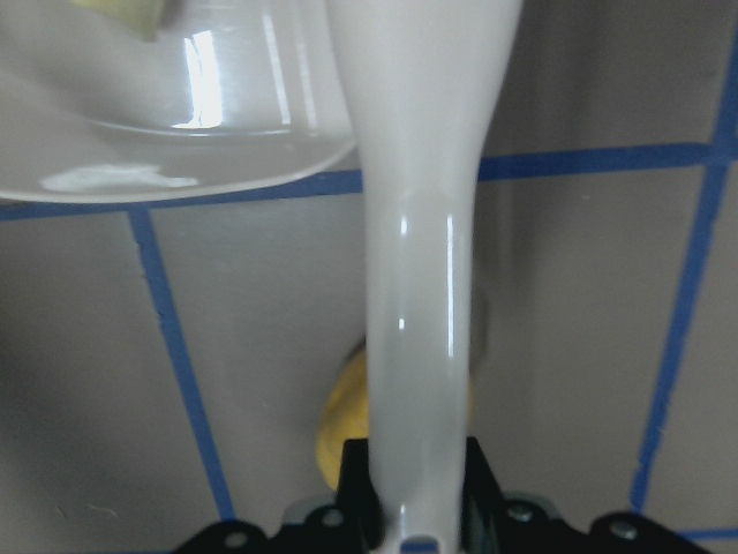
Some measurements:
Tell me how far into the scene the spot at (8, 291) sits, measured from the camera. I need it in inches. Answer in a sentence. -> The spot at (8, 291) lies at roughly 9.6 inches from the camera.
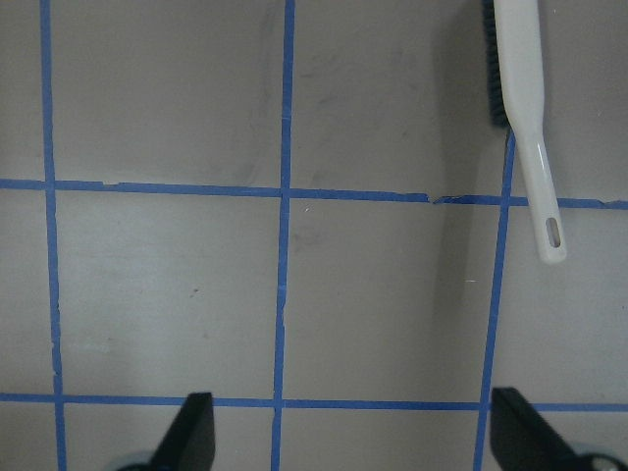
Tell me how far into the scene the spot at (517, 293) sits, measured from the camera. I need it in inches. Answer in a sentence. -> The spot at (517, 293) lies at roughly 20.1 inches from the camera.
